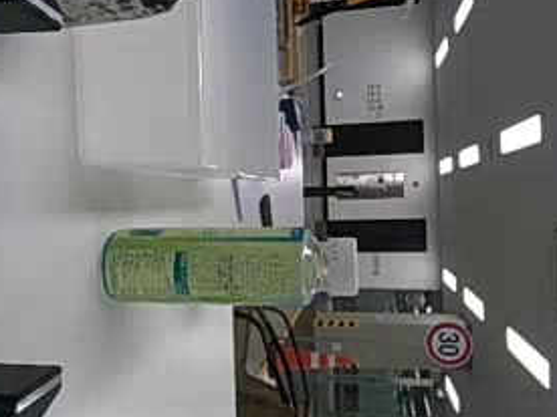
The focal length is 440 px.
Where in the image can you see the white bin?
(140,97)

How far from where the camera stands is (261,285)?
0.882ft

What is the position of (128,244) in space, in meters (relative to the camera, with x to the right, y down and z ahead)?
(-0.099, 0.024, 0.288)

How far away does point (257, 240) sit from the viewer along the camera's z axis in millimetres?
269

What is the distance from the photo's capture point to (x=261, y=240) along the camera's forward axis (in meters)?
0.27

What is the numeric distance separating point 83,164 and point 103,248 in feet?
0.20

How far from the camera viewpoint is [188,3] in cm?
24.0

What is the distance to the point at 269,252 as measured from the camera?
0.27m

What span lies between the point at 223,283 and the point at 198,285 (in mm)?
16

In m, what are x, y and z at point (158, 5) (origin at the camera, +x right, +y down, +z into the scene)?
(-0.056, -0.095, 0.201)

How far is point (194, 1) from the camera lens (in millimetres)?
240

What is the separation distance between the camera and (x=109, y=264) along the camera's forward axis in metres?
0.29

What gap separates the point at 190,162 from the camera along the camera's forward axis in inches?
9.49
